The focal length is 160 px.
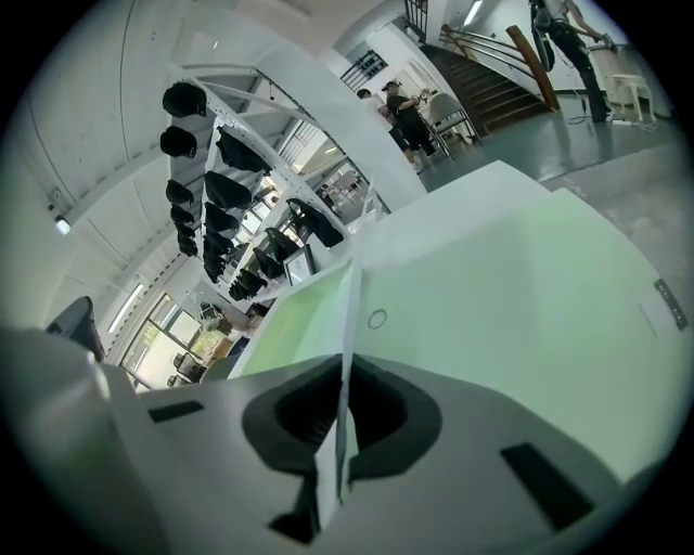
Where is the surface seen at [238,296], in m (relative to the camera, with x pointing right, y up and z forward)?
(-1.194, -0.241, 1.609)

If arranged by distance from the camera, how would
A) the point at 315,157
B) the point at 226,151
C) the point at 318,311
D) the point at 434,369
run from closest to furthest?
1. the point at 434,369
2. the point at 318,311
3. the point at 226,151
4. the point at 315,157

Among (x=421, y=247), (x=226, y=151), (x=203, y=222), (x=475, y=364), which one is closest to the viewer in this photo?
(x=475, y=364)

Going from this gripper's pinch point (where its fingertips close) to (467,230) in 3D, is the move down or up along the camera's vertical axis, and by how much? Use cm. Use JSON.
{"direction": "up", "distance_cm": 11.4}

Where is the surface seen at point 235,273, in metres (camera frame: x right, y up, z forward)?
(-1.045, 0.009, 1.381)

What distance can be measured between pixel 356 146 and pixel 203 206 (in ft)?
3.208

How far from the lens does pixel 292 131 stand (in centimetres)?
85.4

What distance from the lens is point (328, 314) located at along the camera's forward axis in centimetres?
28.8

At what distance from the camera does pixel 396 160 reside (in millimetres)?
750

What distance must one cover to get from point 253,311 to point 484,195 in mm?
5205

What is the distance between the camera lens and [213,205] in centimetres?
74.5

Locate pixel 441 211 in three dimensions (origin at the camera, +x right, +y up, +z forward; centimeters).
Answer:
(17.2, 11.3, 25.9)

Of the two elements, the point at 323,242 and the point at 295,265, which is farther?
the point at 323,242

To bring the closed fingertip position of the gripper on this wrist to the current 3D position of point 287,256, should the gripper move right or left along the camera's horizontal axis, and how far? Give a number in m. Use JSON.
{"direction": "left", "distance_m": 0.271}

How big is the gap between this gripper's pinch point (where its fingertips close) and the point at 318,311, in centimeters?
22.0

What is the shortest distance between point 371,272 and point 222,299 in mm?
5131

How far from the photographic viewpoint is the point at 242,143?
0.418 metres

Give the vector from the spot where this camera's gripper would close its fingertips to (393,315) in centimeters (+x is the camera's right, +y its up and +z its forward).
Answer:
(6.4, 0.3, 8.4)

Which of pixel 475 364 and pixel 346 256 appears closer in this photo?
pixel 475 364

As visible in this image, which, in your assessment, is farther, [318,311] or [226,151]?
[226,151]

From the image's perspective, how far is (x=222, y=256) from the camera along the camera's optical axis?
1.250 meters

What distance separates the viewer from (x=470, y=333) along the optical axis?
11.7cm

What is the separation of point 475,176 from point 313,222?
499mm

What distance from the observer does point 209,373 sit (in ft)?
2.127

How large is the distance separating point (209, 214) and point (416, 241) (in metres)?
1.057

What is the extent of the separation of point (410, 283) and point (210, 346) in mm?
5774

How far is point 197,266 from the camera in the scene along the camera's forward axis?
367.7 centimetres
